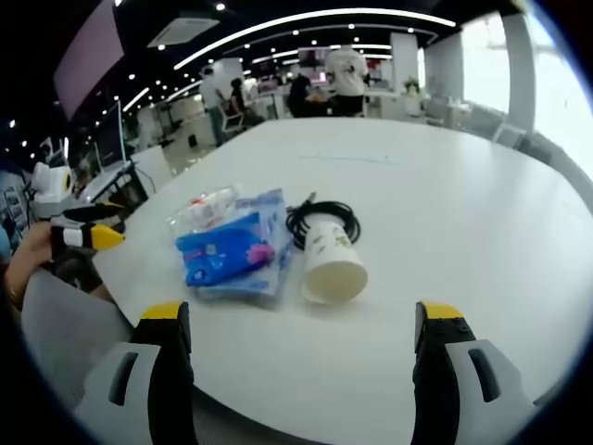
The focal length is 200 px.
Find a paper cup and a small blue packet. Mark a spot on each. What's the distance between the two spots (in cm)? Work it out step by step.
Paper cup: at (336, 277), depth ≈ 18.4 cm
Small blue packet: at (227, 250), depth ≈ 25.0 cm
Difference in the image plane ≈ 13.5 cm
Depth difference = 25.0 - 18.4 = 6.6 cm
Total distance = sqrt(difference in the image plane^2 + depth difference^2) = sqrt(13.5^2 + 6.6^2) = 15.0 cm
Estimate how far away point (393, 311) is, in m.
0.18
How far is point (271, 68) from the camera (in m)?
2.57
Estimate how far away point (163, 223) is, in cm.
38.8
